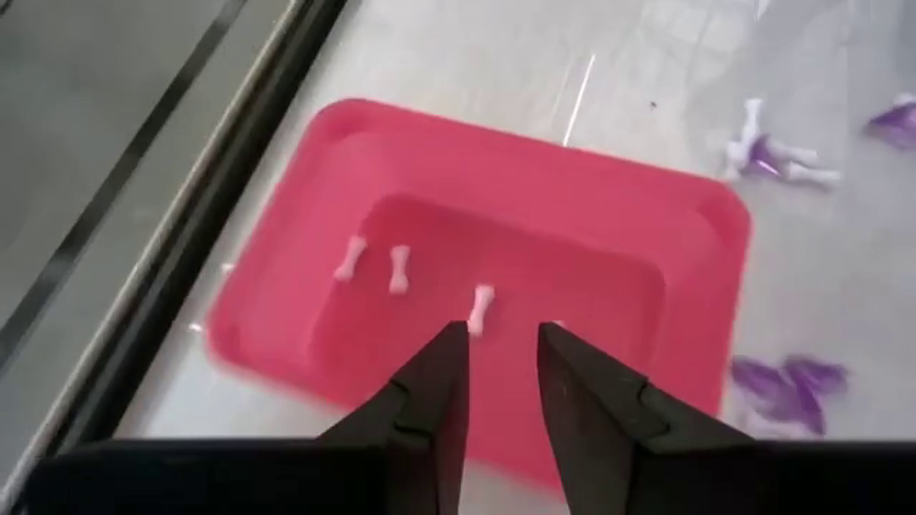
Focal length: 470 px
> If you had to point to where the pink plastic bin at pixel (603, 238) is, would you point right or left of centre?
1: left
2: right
2
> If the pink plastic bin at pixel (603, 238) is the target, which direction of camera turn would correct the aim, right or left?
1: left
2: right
2
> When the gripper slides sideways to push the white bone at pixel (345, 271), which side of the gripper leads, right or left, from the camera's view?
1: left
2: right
1
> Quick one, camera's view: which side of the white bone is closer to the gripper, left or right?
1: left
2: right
2
